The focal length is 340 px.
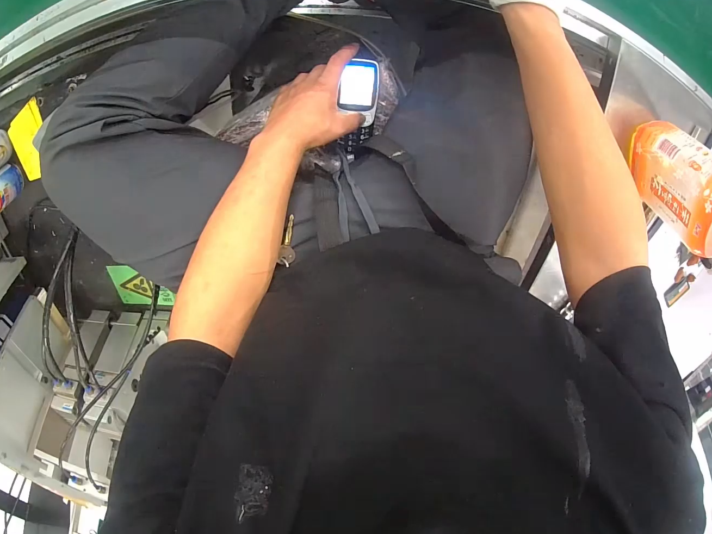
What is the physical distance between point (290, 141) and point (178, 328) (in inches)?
8.05

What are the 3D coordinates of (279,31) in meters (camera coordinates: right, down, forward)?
(-0.221, -0.715, 0.805)

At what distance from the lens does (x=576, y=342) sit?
187mm

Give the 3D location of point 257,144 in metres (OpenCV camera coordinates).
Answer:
(-0.099, -0.125, 0.313)

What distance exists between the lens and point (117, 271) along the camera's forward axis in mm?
497

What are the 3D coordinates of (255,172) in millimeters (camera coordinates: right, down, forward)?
(-95, -90, 298)

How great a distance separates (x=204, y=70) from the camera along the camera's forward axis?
0.943 ft

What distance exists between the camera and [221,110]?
69.7cm

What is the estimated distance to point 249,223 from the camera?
0.937 feet

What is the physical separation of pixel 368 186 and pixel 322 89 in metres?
0.120

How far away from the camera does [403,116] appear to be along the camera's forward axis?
35.3 cm

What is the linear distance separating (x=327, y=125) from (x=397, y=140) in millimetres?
77

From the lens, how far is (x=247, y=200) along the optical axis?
0.951 feet

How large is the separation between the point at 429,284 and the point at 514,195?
0.198m

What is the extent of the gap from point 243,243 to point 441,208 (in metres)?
0.193

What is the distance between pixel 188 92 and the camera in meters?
0.289

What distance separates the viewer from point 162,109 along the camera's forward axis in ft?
0.895
